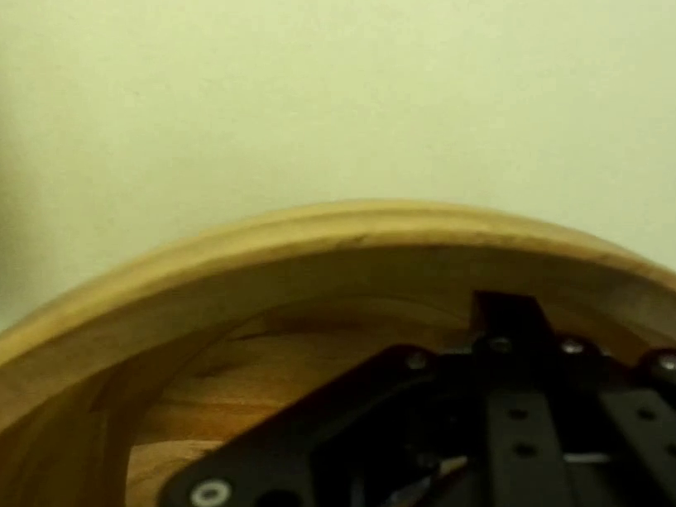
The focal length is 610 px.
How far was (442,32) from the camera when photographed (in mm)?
242

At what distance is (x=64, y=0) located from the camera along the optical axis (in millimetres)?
232

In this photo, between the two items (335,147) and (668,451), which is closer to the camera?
(668,451)

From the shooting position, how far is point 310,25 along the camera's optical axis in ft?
0.783

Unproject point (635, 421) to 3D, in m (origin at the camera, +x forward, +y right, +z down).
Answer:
(0.091, 0.046, 0.026)

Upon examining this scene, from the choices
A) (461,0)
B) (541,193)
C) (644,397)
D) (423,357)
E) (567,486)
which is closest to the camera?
(567,486)

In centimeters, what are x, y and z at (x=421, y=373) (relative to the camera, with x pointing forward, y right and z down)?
(11.5, 1.6, 2.3)

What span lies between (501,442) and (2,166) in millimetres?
229

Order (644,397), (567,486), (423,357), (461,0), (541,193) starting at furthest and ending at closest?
(541,193)
(461,0)
(423,357)
(644,397)
(567,486)

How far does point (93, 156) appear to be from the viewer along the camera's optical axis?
0.814ft

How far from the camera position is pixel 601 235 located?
27.0cm

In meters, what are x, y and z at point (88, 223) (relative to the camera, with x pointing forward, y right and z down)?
(0.255, -0.100, -0.012)

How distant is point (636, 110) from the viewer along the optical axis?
255 mm

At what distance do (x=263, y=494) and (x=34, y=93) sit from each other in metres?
0.208

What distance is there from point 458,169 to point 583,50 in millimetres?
71

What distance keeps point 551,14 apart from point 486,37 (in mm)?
28

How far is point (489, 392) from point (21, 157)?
215 millimetres

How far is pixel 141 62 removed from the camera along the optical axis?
239 millimetres

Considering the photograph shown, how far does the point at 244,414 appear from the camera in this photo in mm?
217

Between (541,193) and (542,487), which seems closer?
(542,487)

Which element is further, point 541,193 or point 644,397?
point 541,193

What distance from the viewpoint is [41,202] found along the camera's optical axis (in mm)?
252
